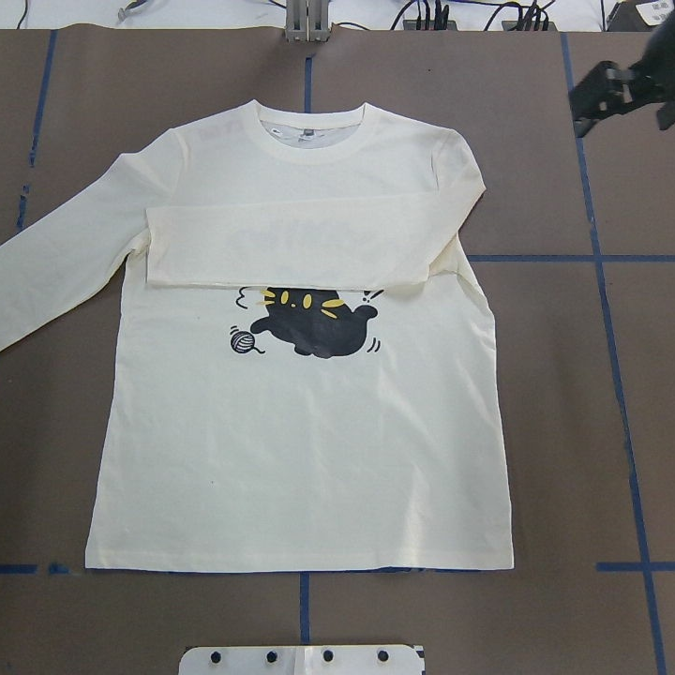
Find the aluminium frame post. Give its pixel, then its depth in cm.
(307, 21), 99.0 cm
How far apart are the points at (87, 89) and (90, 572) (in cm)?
68.9
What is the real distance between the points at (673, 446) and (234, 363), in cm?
55.8
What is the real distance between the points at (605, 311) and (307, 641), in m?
0.559
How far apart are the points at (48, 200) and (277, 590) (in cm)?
61.7
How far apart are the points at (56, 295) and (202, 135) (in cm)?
31.7
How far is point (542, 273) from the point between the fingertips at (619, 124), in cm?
25.2
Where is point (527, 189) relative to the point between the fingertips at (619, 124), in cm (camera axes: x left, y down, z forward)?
1.5, 1.0, 25.8
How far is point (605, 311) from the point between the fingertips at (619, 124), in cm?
27.6
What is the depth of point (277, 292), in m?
0.881
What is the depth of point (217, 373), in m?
0.839
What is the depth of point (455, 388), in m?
0.829
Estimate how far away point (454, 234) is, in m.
0.885
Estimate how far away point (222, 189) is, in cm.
93.3
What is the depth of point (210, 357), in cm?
84.9
